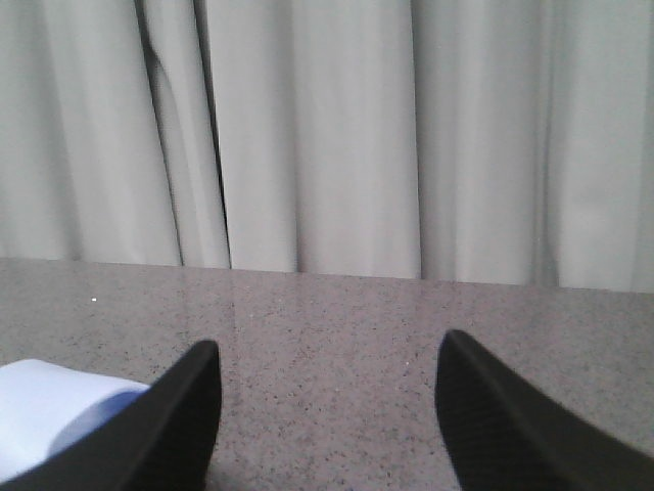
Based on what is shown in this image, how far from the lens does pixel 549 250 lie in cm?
61.9

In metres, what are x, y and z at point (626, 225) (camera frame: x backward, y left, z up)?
(-0.576, -0.338, 0.011)

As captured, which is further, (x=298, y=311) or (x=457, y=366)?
(x=298, y=311)

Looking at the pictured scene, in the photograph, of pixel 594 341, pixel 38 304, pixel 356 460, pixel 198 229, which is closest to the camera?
pixel 356 460

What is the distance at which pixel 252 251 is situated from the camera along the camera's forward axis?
0.680 m

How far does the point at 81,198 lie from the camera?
2.431 feet

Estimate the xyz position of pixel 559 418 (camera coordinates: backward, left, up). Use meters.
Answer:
(-0.077, -0.035, -0.028)

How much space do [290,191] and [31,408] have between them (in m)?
0.434

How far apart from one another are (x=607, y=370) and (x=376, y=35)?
1.357ft

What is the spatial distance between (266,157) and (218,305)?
195 millimetres

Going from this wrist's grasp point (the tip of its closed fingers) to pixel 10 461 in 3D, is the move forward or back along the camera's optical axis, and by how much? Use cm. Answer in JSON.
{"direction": "forward", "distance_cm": 12.8}

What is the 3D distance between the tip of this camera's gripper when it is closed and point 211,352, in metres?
0.030

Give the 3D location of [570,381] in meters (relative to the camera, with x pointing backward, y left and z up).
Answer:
(-0.425, -0.202, -0.123)

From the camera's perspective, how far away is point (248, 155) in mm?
640

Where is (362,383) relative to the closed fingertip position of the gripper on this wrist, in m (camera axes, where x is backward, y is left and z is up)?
(-0.312, -0.026, -0.095)

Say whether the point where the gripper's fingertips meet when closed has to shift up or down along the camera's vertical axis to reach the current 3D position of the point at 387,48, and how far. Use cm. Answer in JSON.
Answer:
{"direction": "up", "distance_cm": 24.3}

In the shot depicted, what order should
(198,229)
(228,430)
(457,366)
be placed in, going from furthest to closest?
(198,229) > (228,430) > (457,366)

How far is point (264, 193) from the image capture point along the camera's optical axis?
652 millimetres

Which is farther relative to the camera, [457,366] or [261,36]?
[261,36]

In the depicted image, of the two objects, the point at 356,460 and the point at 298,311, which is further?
the point at 298,311

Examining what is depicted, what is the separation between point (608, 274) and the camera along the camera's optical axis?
59.7 cm

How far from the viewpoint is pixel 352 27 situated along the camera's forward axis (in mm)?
586

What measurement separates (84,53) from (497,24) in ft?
1.677

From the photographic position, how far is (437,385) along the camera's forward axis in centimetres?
11.7

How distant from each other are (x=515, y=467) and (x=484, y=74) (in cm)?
55.0

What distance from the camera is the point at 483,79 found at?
22.16 inches

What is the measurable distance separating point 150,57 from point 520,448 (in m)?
0.696
